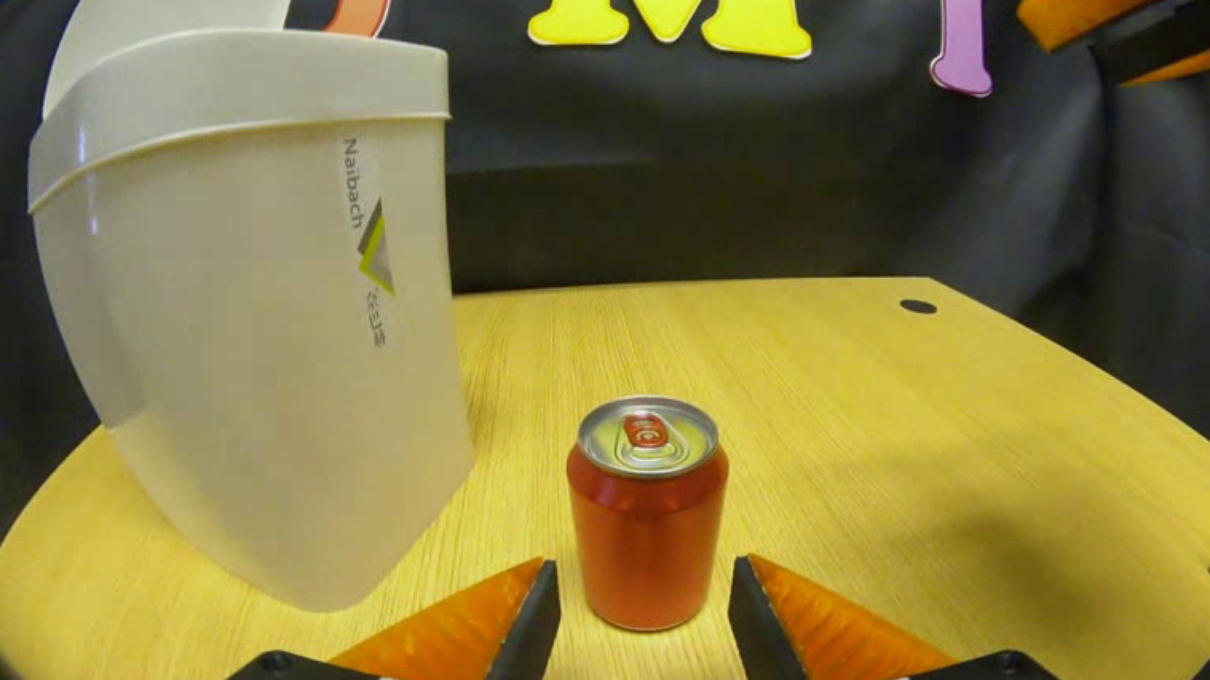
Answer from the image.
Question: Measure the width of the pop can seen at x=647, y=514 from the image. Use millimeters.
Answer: 52 mm

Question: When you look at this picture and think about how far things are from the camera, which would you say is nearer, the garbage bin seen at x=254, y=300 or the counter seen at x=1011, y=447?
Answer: The garbage bin

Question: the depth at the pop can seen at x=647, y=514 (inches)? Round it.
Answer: 6 in

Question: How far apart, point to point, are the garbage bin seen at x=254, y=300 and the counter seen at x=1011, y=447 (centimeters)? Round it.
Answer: 47 cm

